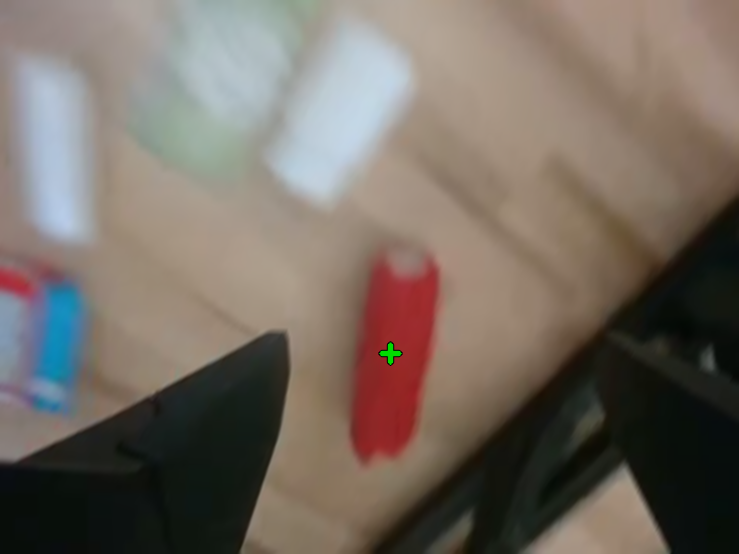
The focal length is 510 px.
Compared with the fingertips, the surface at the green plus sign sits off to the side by 0.8 inches to the left.
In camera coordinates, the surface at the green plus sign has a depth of 10.7 inches.
